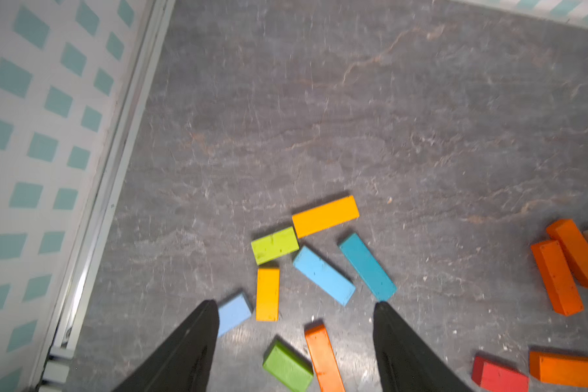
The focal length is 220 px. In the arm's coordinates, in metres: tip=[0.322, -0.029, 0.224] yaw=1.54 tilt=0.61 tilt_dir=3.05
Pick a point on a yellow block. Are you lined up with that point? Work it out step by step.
Yellow block: pixel (339, 211)
Where the gripper would land, going straight down: (287, 253)
Error right in the picture ≈ 0.071 m
Error up in the picture ≈ 0.051 m
Picture right, in the arm's axes = (cos(yaw), sin(yaw)) = (cos(1.54), sin(1.54)) = (0.031, 1.000)
Picture up, in the arm's axes = (-sin(yaw), cos(yaw)) = (-1.000, 0.031)
Move = error right × picture right + error up × picture up = 0.071 × (0.031, 1.000) + 0.051 × (-1.000, 0.031) = (-0.049, 0.073) m
Target = tip + move = (0.322, -0.029) + (-0.049, 0.073) = (0.273, 0.044) m
Length of the move = √((-0.049)² + 0.073²) = 0.088 m
Lined up (within 0.02 m)? 0.088 ≥ 0.02, so no
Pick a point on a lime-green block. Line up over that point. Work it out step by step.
Lime-green block: pixel (278, 244)
Where the gripper would land, going straight down: (287, 253)
Error right in the picture ≈ -0.012 m
Error up in the picture ≈ 0.012 m
Picture right, in the arm's axes = (cos(yaw), sin(yaw)) = (cos(1.54), sin(1.54)) = (0.031, 1.000)
Picture up, in the arm's axes = (-sin(yaw), cos(yaw)) = (-1.000, 0.031)
Move = error right × picture right + error up × picture up = -0.012 × (0.031, 1.000) + 0.012 × (-1.000, 0.031) = (-0.012, -0.012) m
Target = tip + move = (0.322, -0.029) + (-0.012, -0.012) = (0.310, -0.041) m
Length of the move = √((-0.012)² + (-0.012)²) = 0.017 m
Lined up before the move (within 0.02 m)? 0.017 < 0.02, so yes
